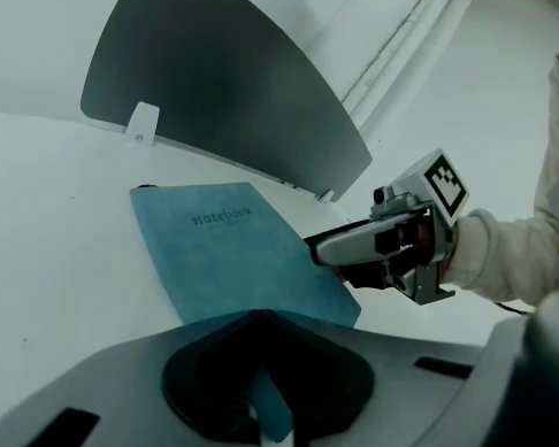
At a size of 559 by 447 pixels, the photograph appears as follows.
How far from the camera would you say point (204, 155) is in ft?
0.949

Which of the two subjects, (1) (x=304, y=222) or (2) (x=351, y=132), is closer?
(1) (x=304, y=222)

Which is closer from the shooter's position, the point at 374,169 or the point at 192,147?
the point at 192,147

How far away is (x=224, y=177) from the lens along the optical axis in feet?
0.931

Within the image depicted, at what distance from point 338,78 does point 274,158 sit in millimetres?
370

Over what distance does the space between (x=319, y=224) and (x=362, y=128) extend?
1.577 feet

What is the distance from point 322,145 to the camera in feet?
1.435

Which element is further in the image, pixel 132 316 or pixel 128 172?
pixel 128 172

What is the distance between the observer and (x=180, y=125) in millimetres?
222

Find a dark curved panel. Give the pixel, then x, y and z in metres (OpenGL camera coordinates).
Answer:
(214, 89), at (-0.092, 0.203, -0.212)

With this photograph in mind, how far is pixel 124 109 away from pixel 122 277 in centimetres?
22.7

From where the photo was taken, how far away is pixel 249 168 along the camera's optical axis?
0.373 metres

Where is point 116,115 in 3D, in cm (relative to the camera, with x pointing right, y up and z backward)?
(-21.3, 15.0, -15.3)

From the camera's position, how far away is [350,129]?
44.2cm

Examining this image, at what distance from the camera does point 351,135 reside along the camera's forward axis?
0.464 m

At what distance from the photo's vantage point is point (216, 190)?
0.183m

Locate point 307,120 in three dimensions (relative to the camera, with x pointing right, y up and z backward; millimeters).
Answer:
(65, 228, -352)

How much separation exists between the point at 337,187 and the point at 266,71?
507 mm
